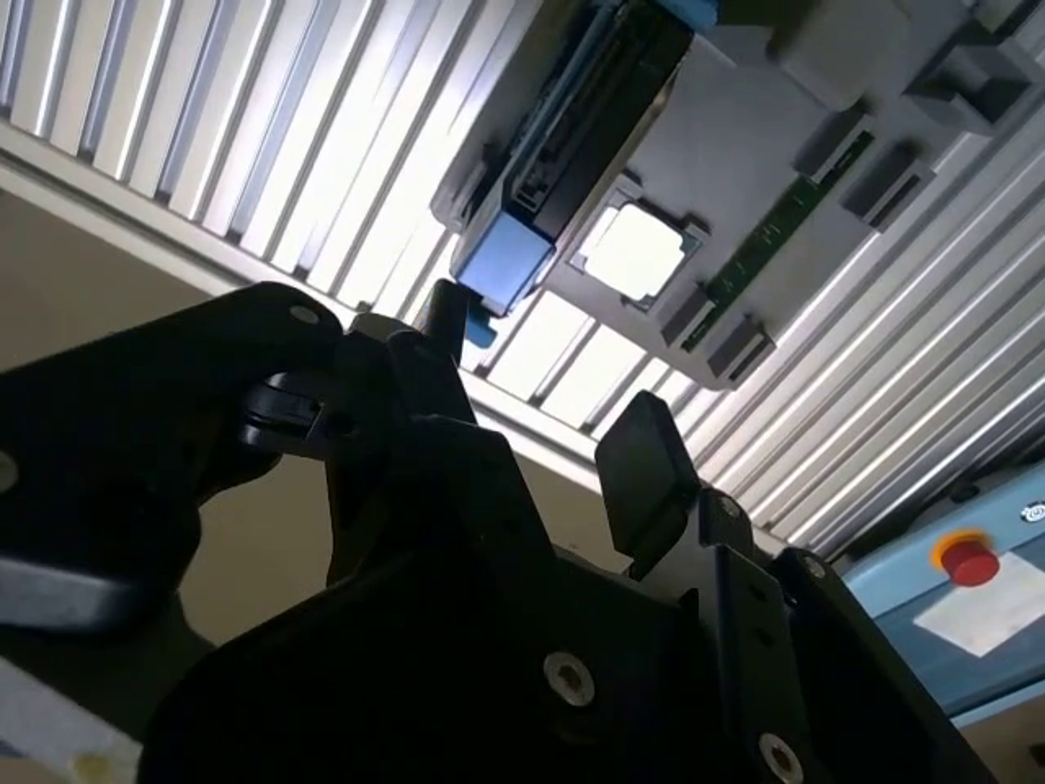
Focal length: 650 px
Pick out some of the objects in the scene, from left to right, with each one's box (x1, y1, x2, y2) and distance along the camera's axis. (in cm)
blue plastic part: [456, 211, 554, 315]; 19.8 cm
blue plastic part: [465, 309, 498, 350]; 20.4 cm
green circuit board: [681, 131, 875, 351]; 32.0 cm
blue plastic part: [846, 464, 1045, 617]; 42.8 cm
red emergency stop button: [939, 539, 999, 588]; 39.9 cm

